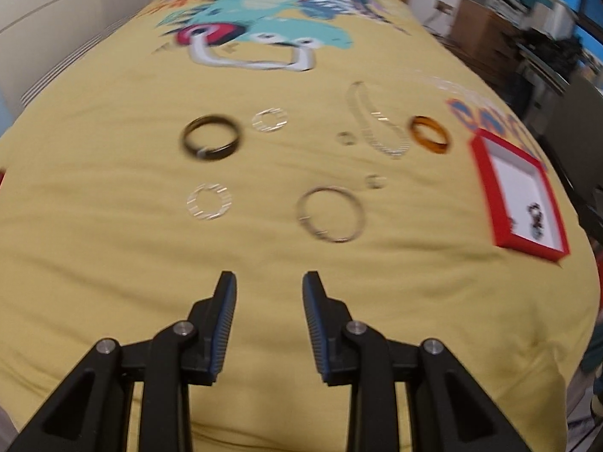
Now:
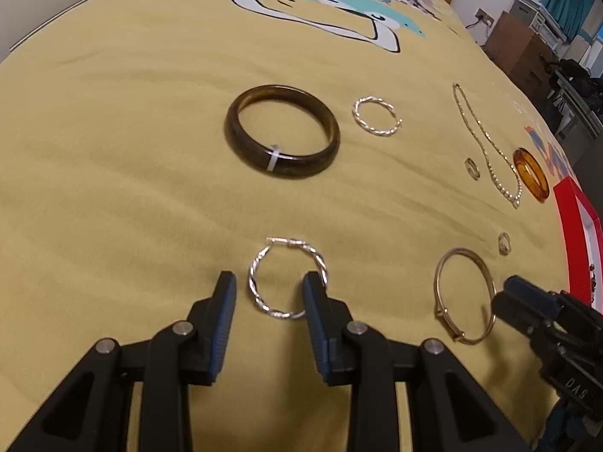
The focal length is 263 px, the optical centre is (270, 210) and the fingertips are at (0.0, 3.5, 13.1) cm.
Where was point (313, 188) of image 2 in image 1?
[222, 163]
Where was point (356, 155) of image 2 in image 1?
[251, 144]
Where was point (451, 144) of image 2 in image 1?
[326, 126]
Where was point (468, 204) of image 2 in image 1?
[335, 160]
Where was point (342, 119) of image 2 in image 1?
[247, 126]
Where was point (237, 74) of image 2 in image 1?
[187, 113]
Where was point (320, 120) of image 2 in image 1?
[234, 129]
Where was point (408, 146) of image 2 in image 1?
[288, 133]
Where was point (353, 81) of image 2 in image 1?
[259, 102]
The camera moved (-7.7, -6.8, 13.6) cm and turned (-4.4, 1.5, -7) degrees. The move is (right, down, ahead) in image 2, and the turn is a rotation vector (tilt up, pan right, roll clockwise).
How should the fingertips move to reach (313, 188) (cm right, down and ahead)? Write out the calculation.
In image 1: (222, 163)
Lens distortion: small
Corrected for the turn = (222, 163) rotated by (4.4, -1.5, 7) degrees = (221, 135)
Parallax in x = 221 − 313 = -92 px
Pixels from centre = 221 − 270 = -49 px
Depth = (focal length × move right − pixels from centre × move ahead) / parallax = (263 × (-7.7) − (-49) × 13.6) / (-92) = (-2025.1 − (-666.4)) / (-92) = -1358.7 / (-92) = 14.8 cm
Right of the camera = (x − centre x) × depth / focal length = (313 − 270) × 14.8 / 263 = 2.4 cm
Down from the camera = (y − centre y) × depth / focal length = (188 − 210) × 14.8 / 263 = -1.2 cm
From the fingertips = (right, down, depth) − fingertips = (2.4, -1.2, 14.8) − (0.0, 3.5, 13.1) = (2.4, -4.7, 1.7) cm
Between the fingers? no
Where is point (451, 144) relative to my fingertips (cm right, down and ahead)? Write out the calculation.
In image 1: (326, 126)
Lens distortion: too large to triangulate
Estimated depth ≈ 18.8 cm
Right of the camera ≈ 16.2 cm
Down from the camera ≈ -5.9 cm
From the fingertips = (right, down, depth) − fingertips = (16.2, -5.9, 18.8) − (0.0, 3.5, 13.1) = (16.2, -9.4, 5.7) cm
Between the fingers? no
